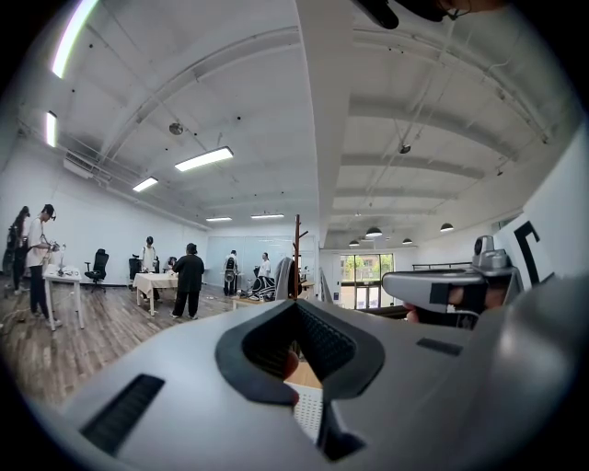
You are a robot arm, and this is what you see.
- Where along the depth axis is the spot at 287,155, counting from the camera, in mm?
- Around 3003 mm.
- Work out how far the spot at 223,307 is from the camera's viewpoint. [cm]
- 324.3 cm.
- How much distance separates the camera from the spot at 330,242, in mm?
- It's 6272 mm away.
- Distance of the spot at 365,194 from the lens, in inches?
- It's roughly 169.2 in from the lens.
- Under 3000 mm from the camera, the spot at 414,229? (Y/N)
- N
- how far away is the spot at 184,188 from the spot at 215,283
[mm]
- It's about 4226 mm.
